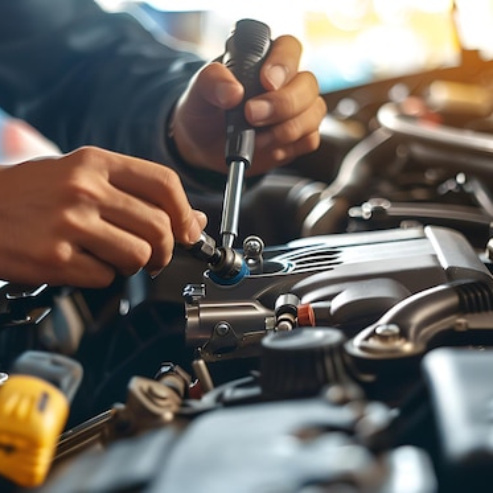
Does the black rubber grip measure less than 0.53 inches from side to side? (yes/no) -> no
